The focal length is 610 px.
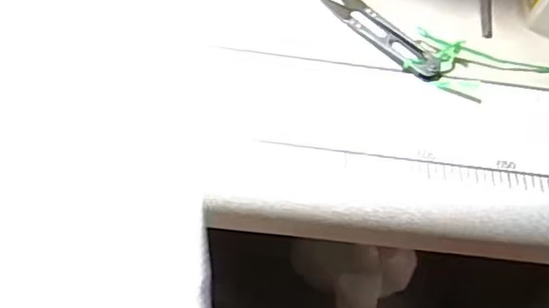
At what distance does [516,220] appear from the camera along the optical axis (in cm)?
35.6

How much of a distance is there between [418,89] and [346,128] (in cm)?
5.6

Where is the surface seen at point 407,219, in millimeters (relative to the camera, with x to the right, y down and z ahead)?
(78, 38, 355)

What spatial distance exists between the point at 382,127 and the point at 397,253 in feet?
0.60

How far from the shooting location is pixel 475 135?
37.6 cm

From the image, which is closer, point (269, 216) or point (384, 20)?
point (269, 216)

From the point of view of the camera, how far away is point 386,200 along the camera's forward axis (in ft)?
1.15

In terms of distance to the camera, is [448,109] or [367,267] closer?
[448,109]

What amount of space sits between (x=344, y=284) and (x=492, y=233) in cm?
18.3

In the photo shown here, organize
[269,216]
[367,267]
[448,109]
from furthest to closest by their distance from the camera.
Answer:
[367,267], [448,109], [269,216]

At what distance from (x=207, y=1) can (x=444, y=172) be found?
19.3 cm

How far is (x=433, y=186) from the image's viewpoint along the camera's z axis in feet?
1.16

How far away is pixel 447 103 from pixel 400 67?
3.7 cm

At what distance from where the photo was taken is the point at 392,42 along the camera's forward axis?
0.40m

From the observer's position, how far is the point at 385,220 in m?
0.35

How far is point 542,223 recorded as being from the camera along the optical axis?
14.13 inches

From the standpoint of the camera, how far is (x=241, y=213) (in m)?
0.34

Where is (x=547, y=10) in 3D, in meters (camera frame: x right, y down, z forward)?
(0.184, -0.097, 0.406)

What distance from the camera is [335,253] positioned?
518 millimetres

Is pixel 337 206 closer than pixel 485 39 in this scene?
Yes

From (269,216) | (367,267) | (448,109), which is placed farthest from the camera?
(367,267)

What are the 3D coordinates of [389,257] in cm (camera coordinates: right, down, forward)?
(9.8, 8.7, 51.8)

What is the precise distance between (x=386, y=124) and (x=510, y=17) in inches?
5.56
